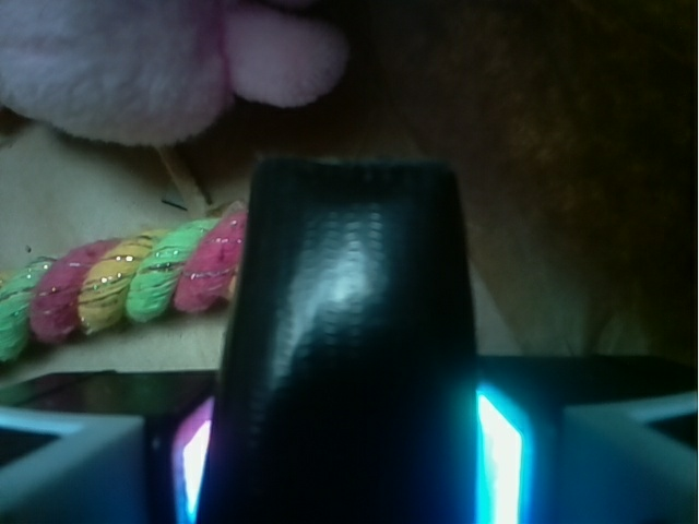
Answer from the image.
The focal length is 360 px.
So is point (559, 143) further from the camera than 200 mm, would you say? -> no
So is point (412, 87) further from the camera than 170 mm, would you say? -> no
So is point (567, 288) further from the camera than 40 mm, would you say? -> yes
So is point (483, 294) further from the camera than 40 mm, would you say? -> yes
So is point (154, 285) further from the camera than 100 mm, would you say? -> no
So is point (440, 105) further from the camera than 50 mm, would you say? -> yes
